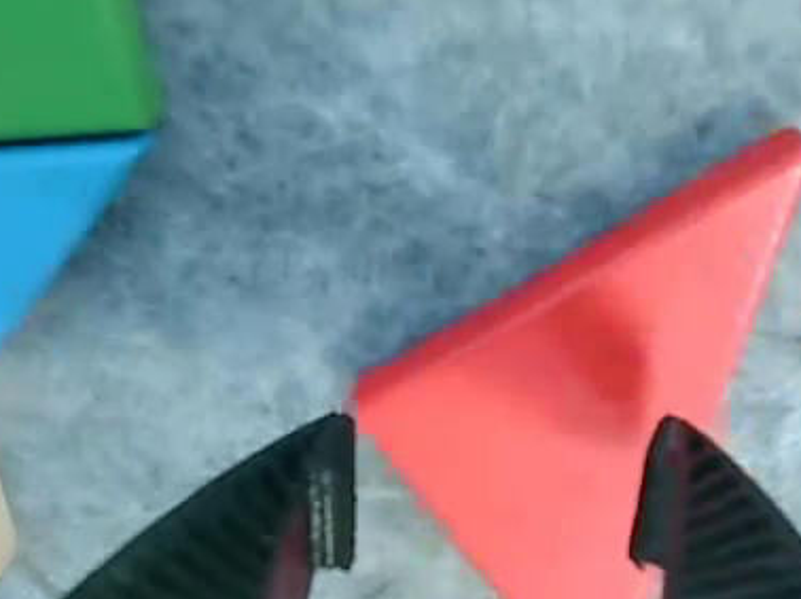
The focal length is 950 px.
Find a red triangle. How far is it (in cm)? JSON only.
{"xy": [515, 418], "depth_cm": 13.0}
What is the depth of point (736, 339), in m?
0.124
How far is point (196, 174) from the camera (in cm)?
12.4
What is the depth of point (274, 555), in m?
0.096
